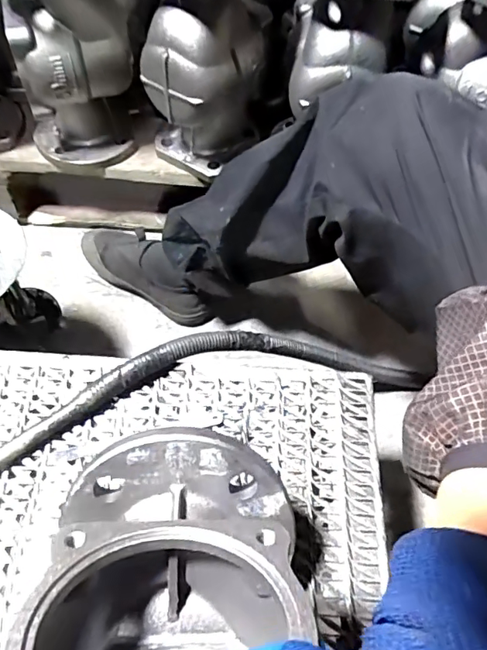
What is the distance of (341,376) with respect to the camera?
48.0 centimetres

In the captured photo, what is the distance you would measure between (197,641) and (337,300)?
1.958 ft

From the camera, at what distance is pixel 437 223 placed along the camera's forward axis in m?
0.376

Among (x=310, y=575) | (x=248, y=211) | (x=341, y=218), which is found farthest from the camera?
(x=248, y=211)

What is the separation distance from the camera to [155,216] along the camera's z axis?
0.857 meters

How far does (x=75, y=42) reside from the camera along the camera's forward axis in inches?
23.57

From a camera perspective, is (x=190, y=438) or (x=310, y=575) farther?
(x=310, y=575)

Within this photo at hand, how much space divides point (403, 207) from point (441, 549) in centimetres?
29.7

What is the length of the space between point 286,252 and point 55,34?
398 millimetres

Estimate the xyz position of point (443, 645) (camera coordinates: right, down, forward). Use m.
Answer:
(0.055, 0.088, 0.142)

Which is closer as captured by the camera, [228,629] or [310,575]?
[228,629]

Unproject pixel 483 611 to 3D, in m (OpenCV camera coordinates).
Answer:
(0.068, 0.081, 0.146)

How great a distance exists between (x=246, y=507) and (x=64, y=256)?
0.623 m

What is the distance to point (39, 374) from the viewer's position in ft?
1.546

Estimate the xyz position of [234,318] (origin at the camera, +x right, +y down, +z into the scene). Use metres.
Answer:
(-0.014, -0.010, 0.764)

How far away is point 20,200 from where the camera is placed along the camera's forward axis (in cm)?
80.3

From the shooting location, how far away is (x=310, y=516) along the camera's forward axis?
41.7cm

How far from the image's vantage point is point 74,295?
775mm

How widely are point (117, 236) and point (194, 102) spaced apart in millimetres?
250

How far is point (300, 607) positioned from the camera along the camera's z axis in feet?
0.710

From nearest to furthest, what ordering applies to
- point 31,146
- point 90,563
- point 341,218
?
point 90,563, point 341,218, point 31,146

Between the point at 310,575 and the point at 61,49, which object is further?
the point at 61,49

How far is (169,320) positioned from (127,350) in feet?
0.257
